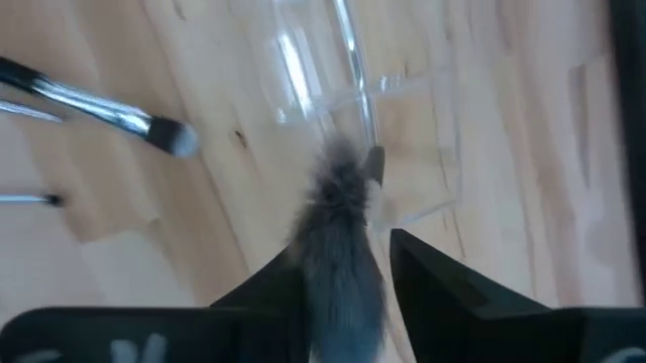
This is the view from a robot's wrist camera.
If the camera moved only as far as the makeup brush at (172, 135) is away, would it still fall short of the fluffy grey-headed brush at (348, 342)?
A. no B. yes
A. no
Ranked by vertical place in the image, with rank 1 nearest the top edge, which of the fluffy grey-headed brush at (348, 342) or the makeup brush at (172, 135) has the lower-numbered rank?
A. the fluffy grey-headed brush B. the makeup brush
B. the makeup brush
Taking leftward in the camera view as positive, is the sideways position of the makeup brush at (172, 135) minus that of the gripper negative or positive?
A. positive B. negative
A. positive
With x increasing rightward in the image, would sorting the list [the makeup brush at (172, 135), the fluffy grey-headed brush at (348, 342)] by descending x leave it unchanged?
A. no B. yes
A. no
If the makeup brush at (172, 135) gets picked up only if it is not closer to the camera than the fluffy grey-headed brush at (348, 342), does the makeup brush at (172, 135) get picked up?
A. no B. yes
B. yes
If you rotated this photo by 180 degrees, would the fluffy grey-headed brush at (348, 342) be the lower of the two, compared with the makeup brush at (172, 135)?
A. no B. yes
A. no
